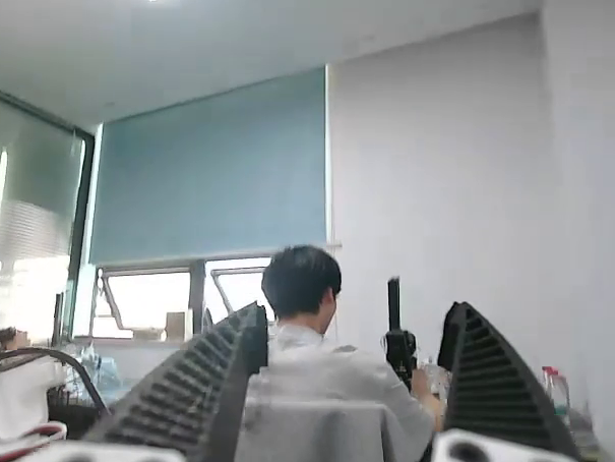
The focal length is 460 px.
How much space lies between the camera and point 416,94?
80.09 inches

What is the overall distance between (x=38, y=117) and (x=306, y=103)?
5.435ft

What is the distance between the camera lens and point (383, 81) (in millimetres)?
2111

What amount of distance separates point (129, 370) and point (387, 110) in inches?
74.33

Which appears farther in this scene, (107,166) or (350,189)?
(107,166)

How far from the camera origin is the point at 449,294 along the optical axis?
6.009 feet

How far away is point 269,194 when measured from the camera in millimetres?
2289

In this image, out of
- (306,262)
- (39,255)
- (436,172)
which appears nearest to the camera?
(306,262)

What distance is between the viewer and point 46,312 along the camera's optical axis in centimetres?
258.1

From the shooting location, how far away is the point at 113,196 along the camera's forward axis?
274.4 centimetres

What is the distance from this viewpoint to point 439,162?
1935 mm

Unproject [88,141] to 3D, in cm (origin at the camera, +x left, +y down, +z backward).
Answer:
(138.7, -56.5, -293.0)

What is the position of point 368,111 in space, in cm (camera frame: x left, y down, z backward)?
(-28.0, -54.8, -211.9)

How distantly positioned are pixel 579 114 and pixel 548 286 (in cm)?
61.9

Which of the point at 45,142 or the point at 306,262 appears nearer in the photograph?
the point at 306,262

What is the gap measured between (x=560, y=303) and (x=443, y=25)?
1.236 m

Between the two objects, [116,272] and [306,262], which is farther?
[116,272]

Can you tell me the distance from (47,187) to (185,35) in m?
1.312

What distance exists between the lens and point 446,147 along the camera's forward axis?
76.10 inches

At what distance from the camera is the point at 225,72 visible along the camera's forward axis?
2361 millimetres

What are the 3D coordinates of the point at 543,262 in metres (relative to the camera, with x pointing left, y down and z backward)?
(-0.862, 0.113, -1.698)

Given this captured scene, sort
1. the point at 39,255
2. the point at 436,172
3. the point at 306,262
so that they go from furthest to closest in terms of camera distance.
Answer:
the point at 39,255 > the point at 436,172 > the point at 306,262

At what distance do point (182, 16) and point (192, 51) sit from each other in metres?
0.230
